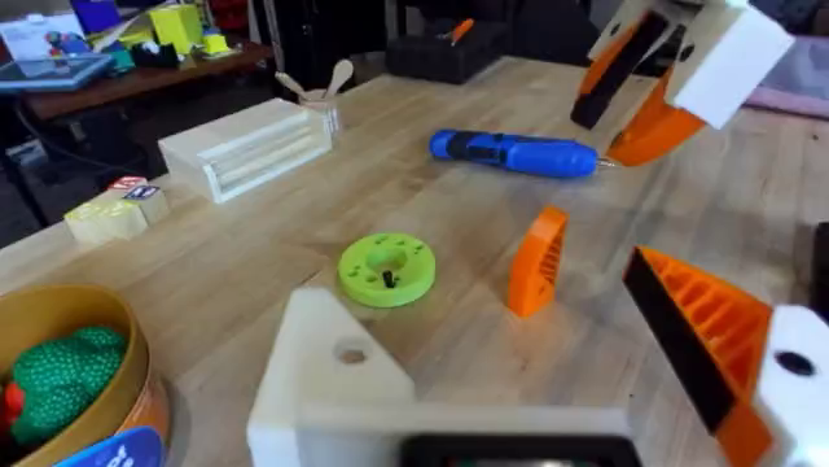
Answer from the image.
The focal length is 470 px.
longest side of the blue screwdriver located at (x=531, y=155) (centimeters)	23.5
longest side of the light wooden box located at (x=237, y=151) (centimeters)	20.4
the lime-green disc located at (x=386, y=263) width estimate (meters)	0.087
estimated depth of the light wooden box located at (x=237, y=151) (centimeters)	58.0
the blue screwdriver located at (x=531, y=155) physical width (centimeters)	4.1
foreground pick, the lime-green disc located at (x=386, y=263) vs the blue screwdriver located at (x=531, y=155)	lime-green disc
